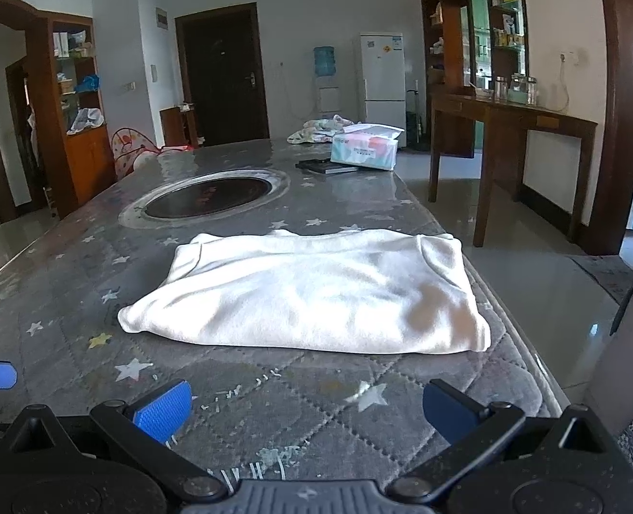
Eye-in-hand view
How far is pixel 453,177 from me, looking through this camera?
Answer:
It's 3.07 metres away.
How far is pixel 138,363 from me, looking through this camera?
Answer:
It's 0.24 metres away.
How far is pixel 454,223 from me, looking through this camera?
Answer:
It's 2.13 metres away.
